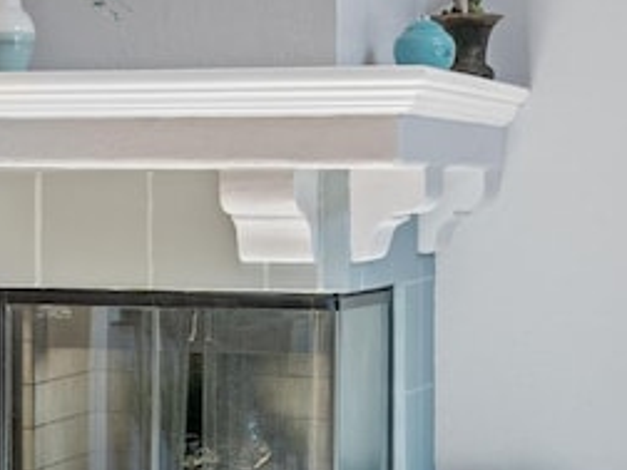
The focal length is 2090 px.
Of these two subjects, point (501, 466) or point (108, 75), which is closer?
point (108, 75)

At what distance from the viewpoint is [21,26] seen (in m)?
4.61

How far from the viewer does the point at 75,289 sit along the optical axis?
483cm

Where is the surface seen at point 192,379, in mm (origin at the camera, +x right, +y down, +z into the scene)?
(-279, 334, 4810)

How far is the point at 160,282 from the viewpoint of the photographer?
4777 mm

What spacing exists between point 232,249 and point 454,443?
3.20 feet

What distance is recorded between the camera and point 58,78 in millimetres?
4441

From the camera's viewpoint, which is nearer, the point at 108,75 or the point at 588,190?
the point at 108,75

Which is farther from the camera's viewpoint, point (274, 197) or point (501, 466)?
point (501, 466)

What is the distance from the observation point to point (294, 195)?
14.6 feet

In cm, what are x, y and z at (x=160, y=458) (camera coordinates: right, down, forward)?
(-36, 52, 484)

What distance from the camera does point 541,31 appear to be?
5.26 m

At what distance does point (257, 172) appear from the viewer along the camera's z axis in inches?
175

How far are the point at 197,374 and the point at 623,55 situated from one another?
4.40 feet

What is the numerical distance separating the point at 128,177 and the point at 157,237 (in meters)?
0.15

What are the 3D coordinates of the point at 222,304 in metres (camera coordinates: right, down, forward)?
(-0.21, 0.16, 4.75)

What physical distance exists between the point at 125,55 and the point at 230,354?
721mm

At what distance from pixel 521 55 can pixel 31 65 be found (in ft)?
4.16

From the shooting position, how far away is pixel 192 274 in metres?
4.75

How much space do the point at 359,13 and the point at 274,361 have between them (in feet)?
2.66

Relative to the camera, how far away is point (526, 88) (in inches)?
207
